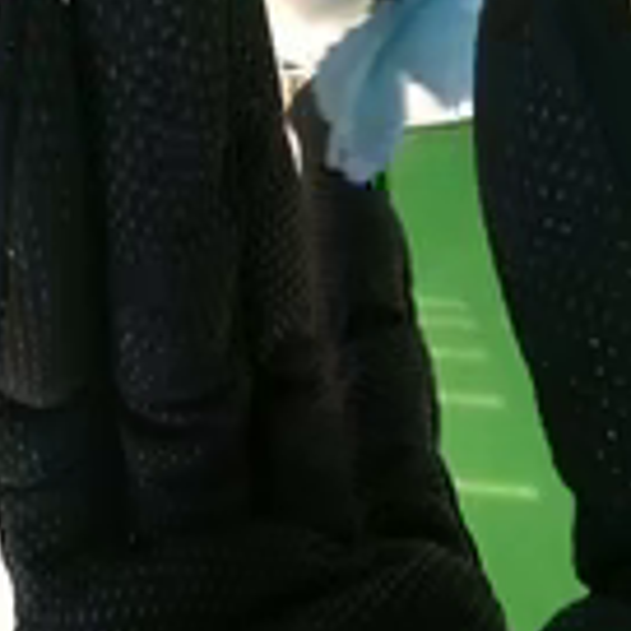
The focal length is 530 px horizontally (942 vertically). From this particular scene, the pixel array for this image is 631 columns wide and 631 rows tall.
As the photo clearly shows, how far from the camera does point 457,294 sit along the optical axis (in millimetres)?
1237

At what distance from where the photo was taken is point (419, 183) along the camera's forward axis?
123.8 cm

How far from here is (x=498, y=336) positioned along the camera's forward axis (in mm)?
1226

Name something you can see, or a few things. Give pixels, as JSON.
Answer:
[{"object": "light blue bloom", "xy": [419, 20]}]

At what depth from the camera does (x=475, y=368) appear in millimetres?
1240

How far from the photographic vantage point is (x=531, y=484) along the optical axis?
123.1cm
